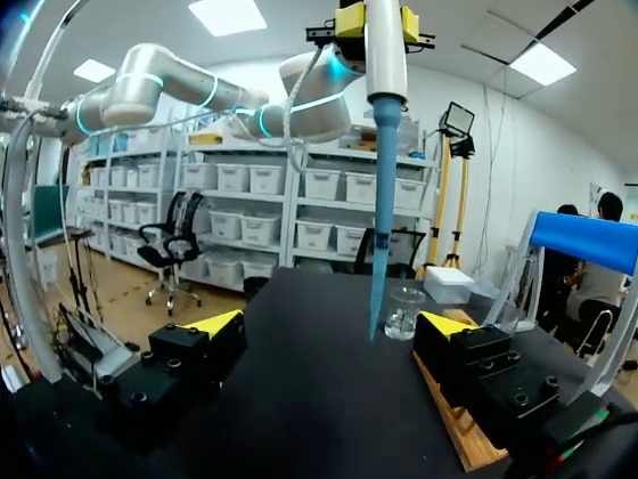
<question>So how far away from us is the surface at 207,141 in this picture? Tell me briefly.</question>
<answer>Roughly 1.96 metres from the viewpoint.</answer>
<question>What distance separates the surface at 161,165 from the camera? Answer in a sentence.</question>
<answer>That's 1.96 metres.</answer>
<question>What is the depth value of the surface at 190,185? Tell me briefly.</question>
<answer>Roughly 1.96 metres.</answer>
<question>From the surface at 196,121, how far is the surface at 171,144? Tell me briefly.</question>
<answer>About 0.51 metres, straight-line.</answer>
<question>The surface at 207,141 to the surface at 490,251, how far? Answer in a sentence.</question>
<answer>That's roughly 3.19 metres.</answer>
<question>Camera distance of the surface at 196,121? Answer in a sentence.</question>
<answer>I'd say 2.35 metres.</answer>
